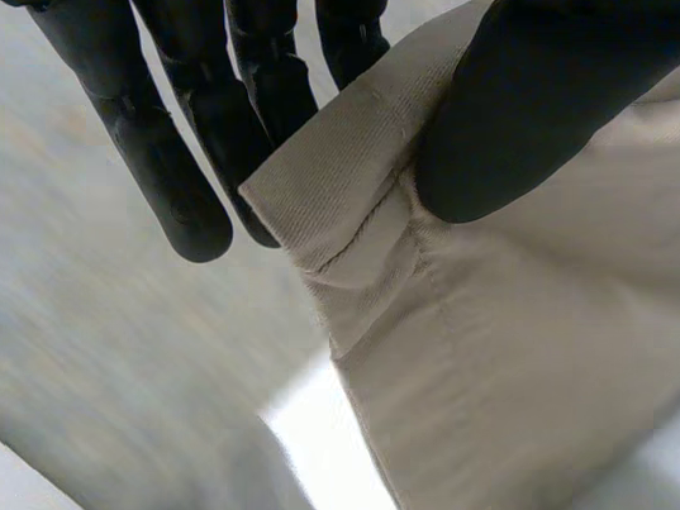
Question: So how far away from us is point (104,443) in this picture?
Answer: 59.4 centimetres

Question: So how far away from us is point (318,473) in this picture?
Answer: 40.9 centimetres

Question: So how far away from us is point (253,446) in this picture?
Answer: 58.1 centimetres

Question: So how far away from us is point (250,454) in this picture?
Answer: 56.4 centimetres

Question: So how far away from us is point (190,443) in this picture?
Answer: 61.2 centimetres

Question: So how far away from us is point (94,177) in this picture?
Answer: 56.9 centimetres

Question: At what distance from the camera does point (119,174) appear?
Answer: 57.4 centimetres

